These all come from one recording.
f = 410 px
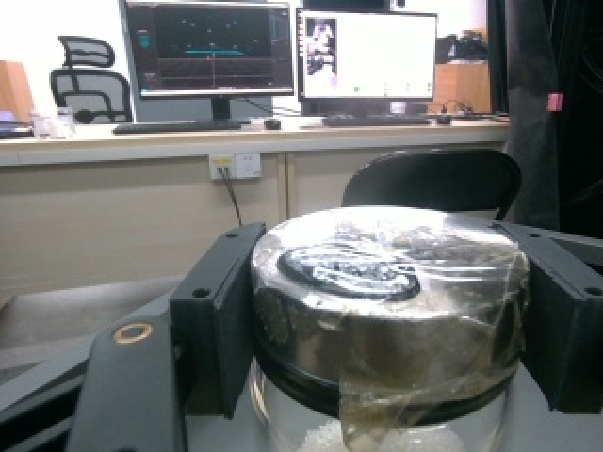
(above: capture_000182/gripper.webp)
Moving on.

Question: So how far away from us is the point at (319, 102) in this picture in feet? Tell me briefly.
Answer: Roughly 6 feet from the viewpoint.

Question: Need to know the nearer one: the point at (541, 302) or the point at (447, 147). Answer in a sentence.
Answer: The point at (541, 302) sits closer.

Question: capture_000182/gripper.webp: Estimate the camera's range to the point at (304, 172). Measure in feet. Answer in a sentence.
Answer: It's 5 feet away.

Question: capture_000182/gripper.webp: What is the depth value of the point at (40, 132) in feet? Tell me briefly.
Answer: Close to 5 feet.

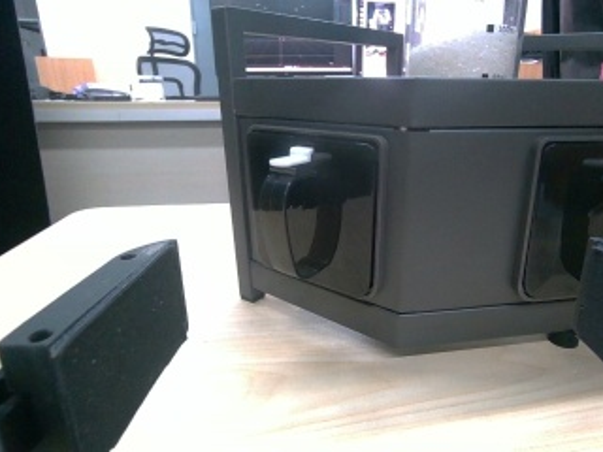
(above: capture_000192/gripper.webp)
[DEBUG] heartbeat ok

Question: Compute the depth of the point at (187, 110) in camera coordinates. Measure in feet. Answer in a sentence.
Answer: The point at (187, 110) sits about 5 feet away.

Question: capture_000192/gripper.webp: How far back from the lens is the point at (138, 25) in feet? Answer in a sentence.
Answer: I'd say 11 feet.

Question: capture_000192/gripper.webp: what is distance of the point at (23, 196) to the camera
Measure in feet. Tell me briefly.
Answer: Roughly 4 feet from the viewpoint.

